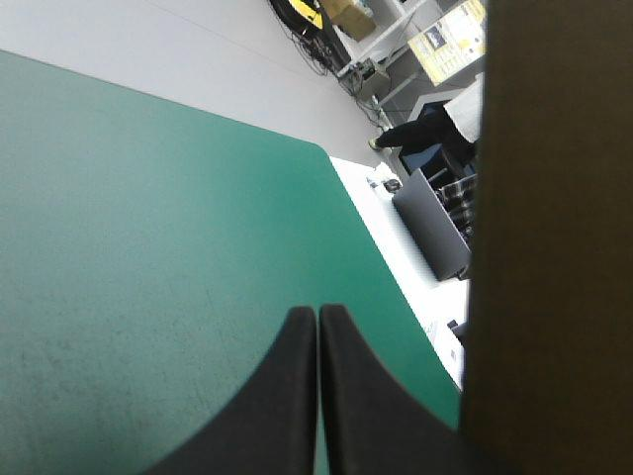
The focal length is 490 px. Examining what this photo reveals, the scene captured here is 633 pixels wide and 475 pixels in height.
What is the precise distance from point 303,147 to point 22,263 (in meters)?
0.616

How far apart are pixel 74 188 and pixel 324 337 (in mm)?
440

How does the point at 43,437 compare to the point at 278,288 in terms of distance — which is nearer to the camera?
the point at 43,437

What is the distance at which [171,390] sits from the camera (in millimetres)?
435

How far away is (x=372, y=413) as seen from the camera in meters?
0.072

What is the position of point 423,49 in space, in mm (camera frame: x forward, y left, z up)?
(3002, -679, 997)

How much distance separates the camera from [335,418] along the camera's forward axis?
79mm

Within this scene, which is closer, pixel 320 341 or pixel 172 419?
pixel 320 341

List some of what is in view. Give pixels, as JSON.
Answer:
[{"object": "brown board", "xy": [554, 248]}]

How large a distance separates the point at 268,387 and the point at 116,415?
0.361 m

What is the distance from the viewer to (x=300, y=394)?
79 mm

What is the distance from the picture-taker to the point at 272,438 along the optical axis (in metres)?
0.066

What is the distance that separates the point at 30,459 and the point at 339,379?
0.336m

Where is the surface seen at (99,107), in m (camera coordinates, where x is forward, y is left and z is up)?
(0.564, 0.244, 0.121)

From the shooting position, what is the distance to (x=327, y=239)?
81.7 cm

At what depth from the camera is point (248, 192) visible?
2.325 ft

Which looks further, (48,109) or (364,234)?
(364,234)

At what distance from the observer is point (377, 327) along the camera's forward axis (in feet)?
2.579
